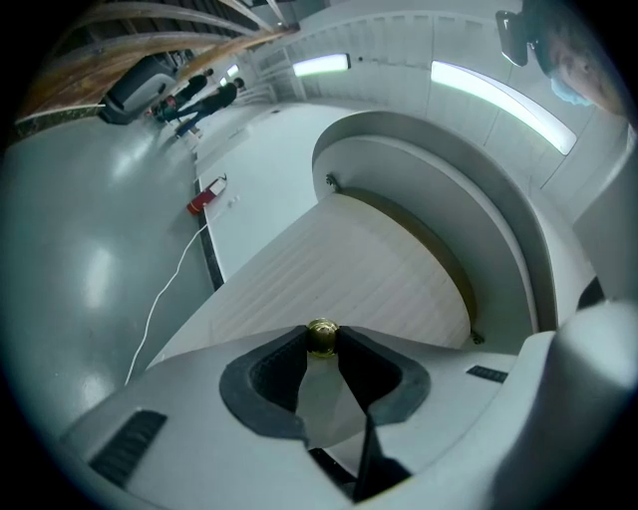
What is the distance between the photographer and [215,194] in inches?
44.45

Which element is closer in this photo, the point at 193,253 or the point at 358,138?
the point at 358,138

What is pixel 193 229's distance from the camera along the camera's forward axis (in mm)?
1002

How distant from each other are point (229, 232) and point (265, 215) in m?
0.299

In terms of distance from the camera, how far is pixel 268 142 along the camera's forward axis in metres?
1.437

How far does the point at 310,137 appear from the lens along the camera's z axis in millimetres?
1286

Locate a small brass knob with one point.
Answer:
(322, 332)

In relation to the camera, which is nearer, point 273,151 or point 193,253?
point 193,253

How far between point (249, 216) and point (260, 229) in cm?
17.6

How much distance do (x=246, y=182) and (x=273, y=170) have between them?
0.871ft

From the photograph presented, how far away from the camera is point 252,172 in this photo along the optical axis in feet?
4.024

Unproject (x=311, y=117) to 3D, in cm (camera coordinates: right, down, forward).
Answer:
(-12.2, -175.6, 153.6)

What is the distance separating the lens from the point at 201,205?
111.4 cm

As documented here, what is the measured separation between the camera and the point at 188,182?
1.385 meters

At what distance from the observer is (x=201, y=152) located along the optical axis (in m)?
2.085

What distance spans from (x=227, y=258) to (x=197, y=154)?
293.4 cm

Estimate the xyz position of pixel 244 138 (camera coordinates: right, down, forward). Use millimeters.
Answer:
(-1084, -1639, 1702)

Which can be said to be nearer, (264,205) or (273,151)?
(264,205)
